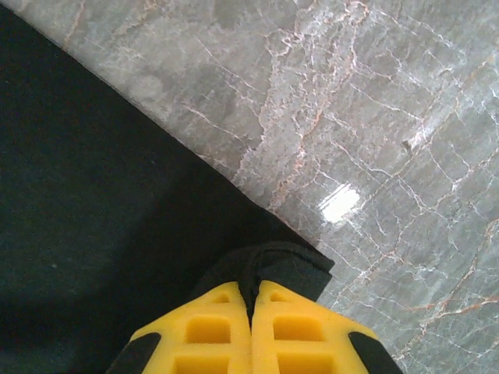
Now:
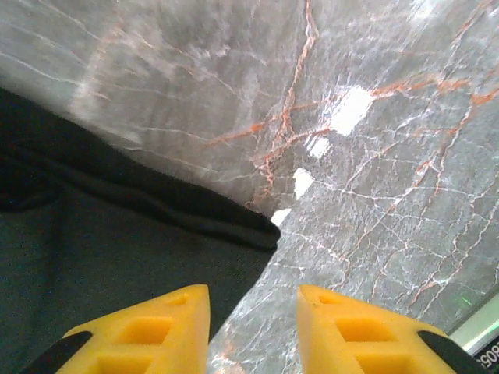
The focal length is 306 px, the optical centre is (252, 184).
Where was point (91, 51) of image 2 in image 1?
[376, 258]
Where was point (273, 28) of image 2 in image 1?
[457, 264]
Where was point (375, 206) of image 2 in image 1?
[468, 356]
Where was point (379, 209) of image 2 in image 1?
[469, 359]
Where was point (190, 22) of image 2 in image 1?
[424, 255]
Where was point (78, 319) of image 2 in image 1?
out of view
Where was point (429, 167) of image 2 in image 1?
out of view
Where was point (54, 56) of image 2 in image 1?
[358, 257]
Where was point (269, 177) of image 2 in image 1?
[423, 331]
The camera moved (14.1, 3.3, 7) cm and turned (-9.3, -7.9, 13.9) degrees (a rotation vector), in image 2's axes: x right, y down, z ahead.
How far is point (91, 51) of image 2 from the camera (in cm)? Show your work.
In image 1: (376, 258)
Lens distortion: small
Corrected for the turn = (376, 258) rotated by (9.3, 7.9, -13.9) degrees = (434, 172)
Disparity in x = 434 − 91 = 343 px
Pixels from centre = 434 − 252 = 182 px
Depth = (focal length × move right − pixels from centre × move ahead) ÷ disparity = (306 × 14.1 − 182 × 7) ÷ 343 = (4314.6 − 1274) ÷ 343 = 3040.6 ÷ 343 = 8.9 cm
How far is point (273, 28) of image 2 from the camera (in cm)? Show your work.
In image 1: (457, 264)
Lens distortion: small
Corrected for the turn = (457, 264) rotated by (9.3, 7.9, -13.9) degrees = (529, 158)
Disparity in x = 529 − 273 = 256 px
Pixels from centre = 529 − 252 = 277 px
Depth = (focal length × move right − pixels from centre × move ahead) ÷ disparity = (306 × 14.1 − 277 × 7) ÷ 256 = (4314.6 − 1939) ÷ 256 = 2375.6 ÷ 256 = 9.3 cm
